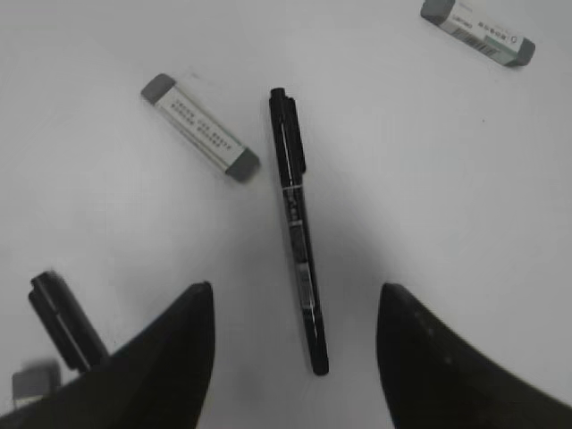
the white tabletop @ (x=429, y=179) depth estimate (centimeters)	23.1
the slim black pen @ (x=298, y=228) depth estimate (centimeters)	21.0
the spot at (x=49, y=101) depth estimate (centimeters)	20.4
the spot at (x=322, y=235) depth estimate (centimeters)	22.0
